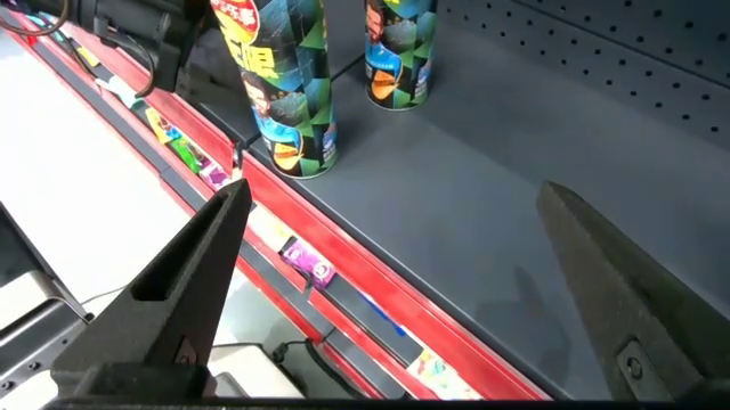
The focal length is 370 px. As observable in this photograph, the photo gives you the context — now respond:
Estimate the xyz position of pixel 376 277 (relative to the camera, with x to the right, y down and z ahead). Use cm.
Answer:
(1.3, 5.7, 30.3)

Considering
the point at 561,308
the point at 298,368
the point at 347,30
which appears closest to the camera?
the point at 561,308

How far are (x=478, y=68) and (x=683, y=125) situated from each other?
0.204 metres

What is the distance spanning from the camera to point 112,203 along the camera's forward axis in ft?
4.626

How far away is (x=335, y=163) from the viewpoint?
0.349m

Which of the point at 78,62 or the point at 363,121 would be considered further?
the point at 78,62

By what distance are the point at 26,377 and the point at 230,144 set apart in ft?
1.073

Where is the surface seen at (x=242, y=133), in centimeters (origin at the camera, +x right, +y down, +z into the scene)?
(-11.8, -7.3, 37.4)

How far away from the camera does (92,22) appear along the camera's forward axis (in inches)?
12.53

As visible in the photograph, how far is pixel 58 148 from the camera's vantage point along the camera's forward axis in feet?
5.066

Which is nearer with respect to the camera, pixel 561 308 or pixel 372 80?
pixel 561 308

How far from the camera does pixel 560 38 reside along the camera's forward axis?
38.6 centimetres

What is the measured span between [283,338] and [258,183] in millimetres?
880

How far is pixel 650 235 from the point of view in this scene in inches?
12.00

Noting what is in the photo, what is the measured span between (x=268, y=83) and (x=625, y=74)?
0.348 m

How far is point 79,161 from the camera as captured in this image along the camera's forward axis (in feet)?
4.941

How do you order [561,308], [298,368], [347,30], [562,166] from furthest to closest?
[298,368]
[347,30]
[562,166]
[561,308]

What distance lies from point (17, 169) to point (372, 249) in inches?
72.93

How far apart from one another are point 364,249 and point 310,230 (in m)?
0.056

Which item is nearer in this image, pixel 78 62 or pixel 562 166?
pixel 562 166

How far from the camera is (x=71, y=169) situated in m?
1.493

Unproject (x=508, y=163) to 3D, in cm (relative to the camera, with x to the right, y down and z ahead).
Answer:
(13.5, -4.0, 34.6)

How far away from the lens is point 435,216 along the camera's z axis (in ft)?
1.042
